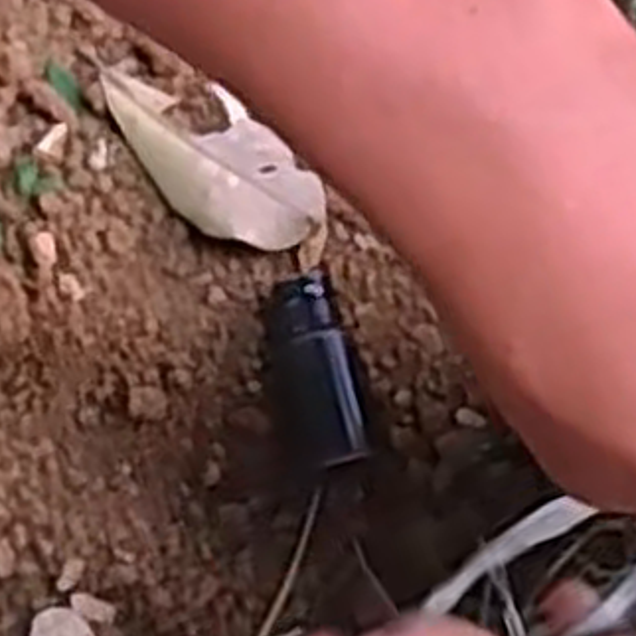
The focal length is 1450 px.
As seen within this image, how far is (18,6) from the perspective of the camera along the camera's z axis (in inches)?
24.26

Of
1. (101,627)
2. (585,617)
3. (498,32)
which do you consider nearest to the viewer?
(498,32)

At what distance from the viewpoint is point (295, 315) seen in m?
0.538

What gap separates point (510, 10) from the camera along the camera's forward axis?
0.786 ft

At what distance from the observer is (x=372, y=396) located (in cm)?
54.4

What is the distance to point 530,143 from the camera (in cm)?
23.6

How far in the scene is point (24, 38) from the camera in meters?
0.609

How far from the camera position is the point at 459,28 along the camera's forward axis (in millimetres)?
236

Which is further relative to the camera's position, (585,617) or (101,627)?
(101,627)

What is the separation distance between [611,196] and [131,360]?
0.343m

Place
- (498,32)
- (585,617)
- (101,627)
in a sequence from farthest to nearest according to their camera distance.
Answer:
(101,627) → (585,617) → (498,32)

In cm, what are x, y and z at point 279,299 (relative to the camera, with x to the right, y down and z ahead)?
(-1.4, -0.7, 54.8)

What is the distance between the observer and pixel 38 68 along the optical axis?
1.980 feet

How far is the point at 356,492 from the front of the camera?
535mm

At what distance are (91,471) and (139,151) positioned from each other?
0.433 feet

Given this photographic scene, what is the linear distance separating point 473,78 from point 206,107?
0.379m

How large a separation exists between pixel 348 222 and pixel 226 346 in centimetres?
6.8

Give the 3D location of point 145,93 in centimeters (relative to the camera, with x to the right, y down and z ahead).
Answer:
(-7.1, -9.2, 59.9)

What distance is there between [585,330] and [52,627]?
333 mm

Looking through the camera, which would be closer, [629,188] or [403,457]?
[629,188]

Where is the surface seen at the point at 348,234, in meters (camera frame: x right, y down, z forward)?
(0.012, -0.033, 0.569)

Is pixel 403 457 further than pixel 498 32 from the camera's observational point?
Yes

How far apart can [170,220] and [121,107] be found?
5.4 cm
